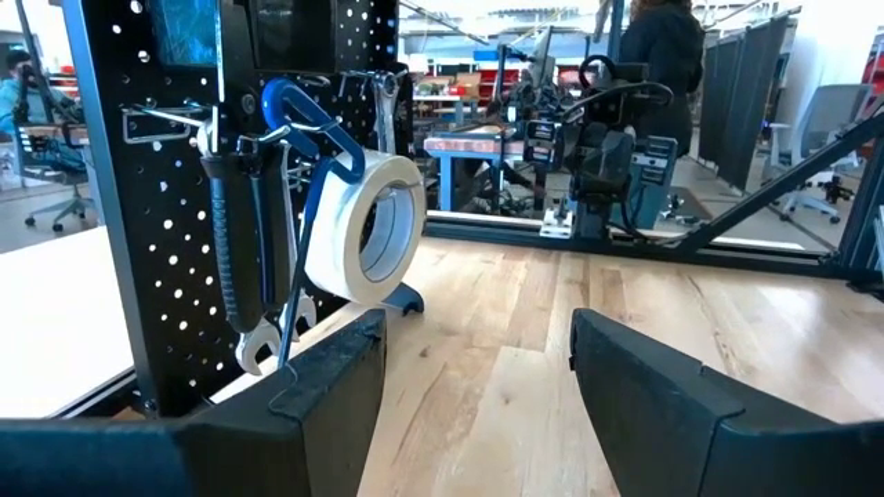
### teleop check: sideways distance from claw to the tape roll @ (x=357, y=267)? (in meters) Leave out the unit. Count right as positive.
-0.072

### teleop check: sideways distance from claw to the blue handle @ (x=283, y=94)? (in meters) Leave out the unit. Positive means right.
-0.088

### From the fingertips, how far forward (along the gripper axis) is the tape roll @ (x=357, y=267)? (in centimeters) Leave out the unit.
19.5

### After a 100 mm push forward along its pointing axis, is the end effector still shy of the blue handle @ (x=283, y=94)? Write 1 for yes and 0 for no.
1

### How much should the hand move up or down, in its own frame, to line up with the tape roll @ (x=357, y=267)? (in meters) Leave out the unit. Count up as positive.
-0.061

